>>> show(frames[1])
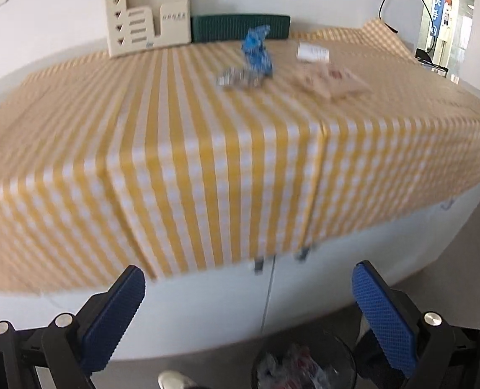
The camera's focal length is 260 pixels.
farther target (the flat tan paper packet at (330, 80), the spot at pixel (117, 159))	The flat tan paper packet at (330, 80)
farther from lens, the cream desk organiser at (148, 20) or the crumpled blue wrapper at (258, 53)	The cream desk organiser
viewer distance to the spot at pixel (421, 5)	62.4 centimetres
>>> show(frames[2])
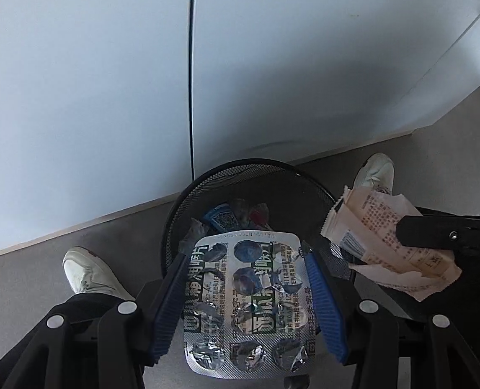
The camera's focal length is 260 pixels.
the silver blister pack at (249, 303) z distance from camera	10.6 centimetres
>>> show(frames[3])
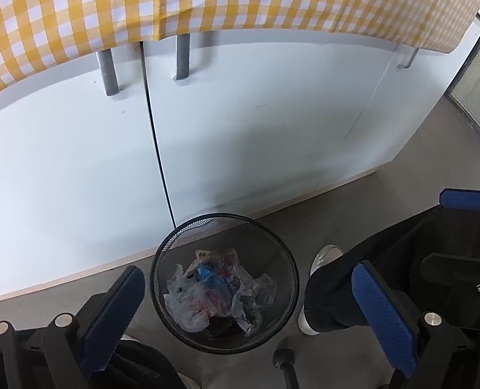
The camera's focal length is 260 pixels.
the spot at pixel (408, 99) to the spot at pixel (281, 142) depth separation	7.3 centimetres
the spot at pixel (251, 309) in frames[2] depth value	10.4 centimetres
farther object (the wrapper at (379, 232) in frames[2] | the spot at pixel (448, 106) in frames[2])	The spot at pixel (448, 106) in frames[2]
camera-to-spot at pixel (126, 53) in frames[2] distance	15.6 centimetres
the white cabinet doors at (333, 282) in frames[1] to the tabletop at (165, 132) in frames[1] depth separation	35.3 centimetres
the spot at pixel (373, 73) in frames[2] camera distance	30.0 centimetres
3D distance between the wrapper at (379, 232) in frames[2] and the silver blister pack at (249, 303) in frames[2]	10.2 centimetres
